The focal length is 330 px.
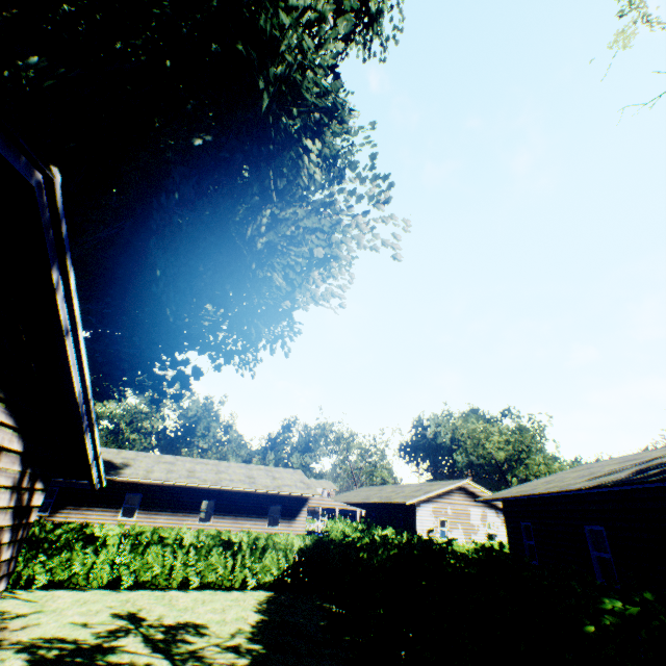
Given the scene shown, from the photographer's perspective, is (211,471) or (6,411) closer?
(6,411)

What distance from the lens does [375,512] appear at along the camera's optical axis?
3309 cm

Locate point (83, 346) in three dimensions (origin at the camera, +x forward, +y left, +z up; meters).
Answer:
(4.34, 3.25, -0.17)

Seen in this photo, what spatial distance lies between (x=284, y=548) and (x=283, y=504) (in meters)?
10.9

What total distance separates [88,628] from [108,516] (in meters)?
15.4

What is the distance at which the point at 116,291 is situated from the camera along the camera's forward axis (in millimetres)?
11023

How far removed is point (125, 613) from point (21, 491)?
30.5 feet

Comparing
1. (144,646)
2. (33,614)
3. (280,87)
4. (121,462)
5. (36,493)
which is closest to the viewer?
(36,493)

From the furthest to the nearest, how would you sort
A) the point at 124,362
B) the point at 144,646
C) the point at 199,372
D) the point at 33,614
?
the point at 199,372, the point at 124,362, the point at 33,614, the point at 144,646

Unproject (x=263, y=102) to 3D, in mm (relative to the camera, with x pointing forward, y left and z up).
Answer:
(6227, 1294, 4310)

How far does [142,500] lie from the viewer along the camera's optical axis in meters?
23.2

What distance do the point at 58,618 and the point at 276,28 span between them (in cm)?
1633

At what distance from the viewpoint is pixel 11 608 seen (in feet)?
34.8

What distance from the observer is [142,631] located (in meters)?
9.58

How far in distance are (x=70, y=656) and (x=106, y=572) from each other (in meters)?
6.80

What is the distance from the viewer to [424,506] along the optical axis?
27750mm

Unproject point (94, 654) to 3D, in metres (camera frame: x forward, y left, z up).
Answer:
(8.00, 5.73, -7.71)

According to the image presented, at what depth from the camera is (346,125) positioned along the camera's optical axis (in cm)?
792

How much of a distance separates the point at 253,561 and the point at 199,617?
447 centimetres

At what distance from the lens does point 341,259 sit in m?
12.8

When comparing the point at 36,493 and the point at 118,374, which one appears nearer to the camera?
the point at 36,493

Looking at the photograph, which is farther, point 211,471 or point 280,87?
point 211,471

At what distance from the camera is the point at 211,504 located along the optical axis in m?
33.0
